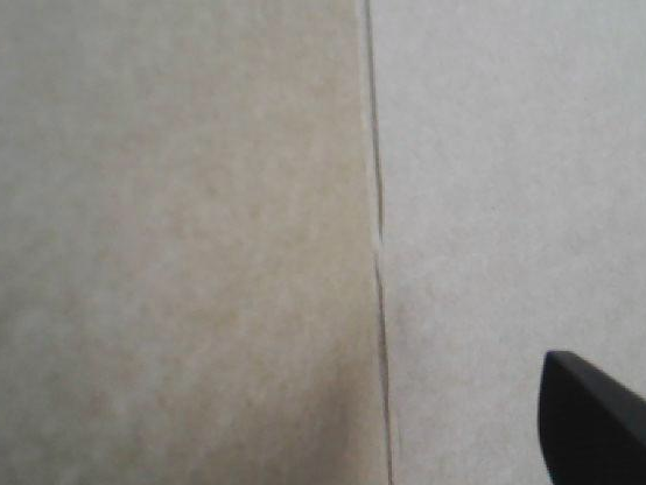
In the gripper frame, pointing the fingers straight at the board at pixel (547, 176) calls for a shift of 5.4 centimetres right and 3.3 centimetres up.
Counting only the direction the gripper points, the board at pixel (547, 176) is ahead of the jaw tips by 6.2 centimetres.
